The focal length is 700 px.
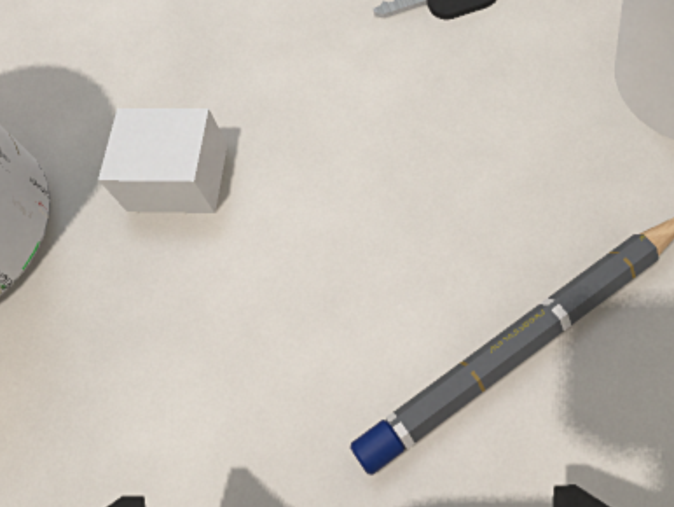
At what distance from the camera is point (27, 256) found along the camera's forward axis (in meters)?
0.236

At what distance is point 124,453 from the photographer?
21.2 centimetres

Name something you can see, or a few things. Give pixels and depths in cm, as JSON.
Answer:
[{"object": "block", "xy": [165, 159], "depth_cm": 22.4}, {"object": "pencil", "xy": [514, 345], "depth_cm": 19.8}]

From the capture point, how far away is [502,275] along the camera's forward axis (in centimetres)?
21.7

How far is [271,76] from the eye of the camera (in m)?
0.260

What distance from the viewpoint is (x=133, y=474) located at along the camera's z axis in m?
0.210
